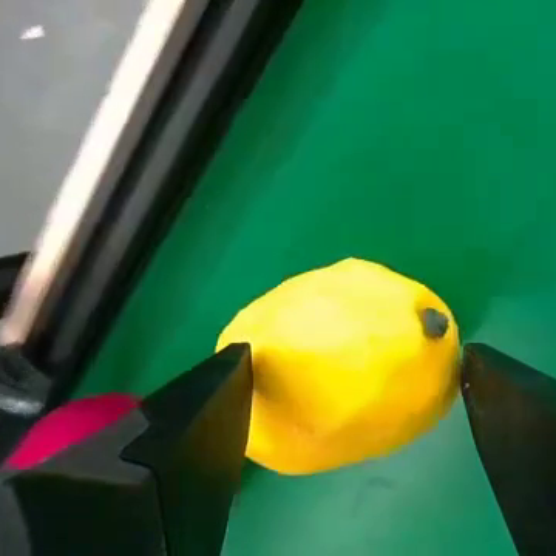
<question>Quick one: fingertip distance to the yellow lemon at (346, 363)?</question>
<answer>0.8 cm</answer>
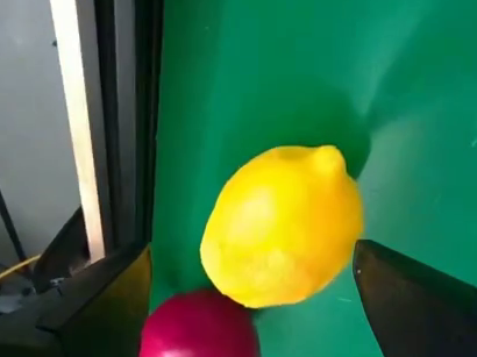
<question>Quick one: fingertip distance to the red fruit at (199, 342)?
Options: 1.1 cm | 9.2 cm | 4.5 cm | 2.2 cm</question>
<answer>9.2 cm</answer>
